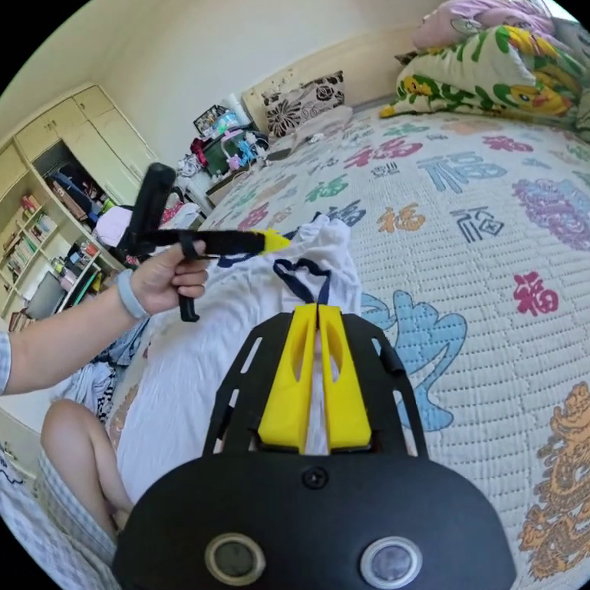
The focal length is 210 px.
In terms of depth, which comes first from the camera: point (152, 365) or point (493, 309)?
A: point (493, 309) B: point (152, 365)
A: point (493, 309)

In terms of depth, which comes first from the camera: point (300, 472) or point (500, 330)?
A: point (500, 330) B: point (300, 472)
B: point (300, 472)

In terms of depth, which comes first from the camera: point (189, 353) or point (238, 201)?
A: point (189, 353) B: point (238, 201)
A: point (189, 353)

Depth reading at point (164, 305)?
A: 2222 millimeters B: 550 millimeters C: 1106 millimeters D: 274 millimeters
D: 274 millimeters

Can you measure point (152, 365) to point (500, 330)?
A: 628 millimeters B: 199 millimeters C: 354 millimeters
A: 628 millimeters

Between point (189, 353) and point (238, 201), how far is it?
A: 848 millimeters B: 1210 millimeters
A: 848 millimeters

